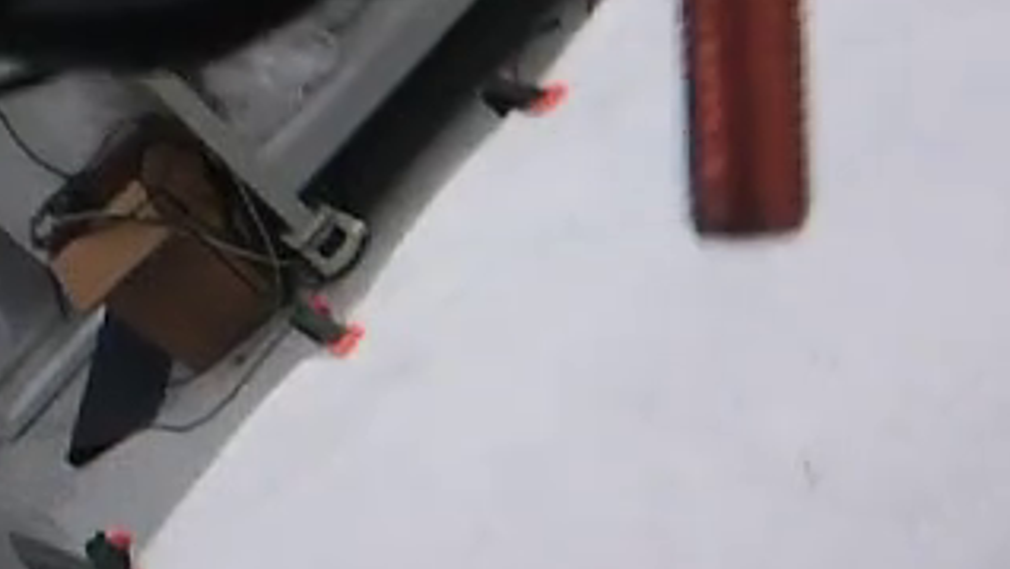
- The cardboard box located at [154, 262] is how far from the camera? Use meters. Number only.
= 2.452
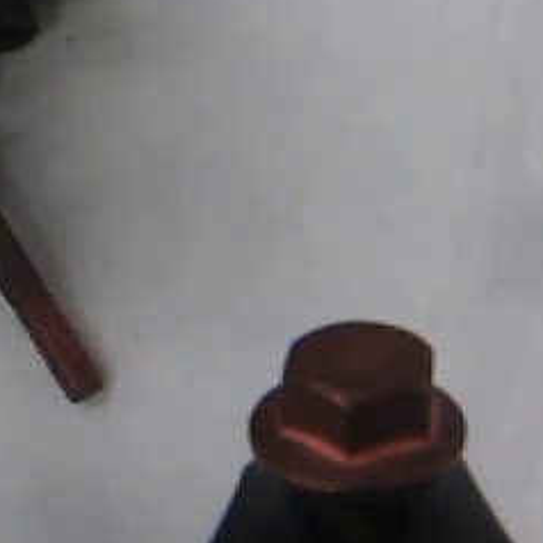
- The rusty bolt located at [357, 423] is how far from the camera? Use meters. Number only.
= 0.090
